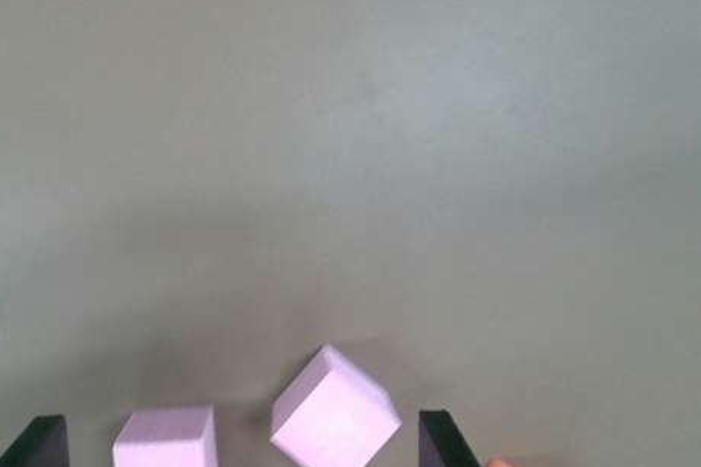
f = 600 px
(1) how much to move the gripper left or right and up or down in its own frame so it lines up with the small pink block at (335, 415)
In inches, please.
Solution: 1.9 in right; 4.1 in down
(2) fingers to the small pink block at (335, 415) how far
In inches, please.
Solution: 9.6 in
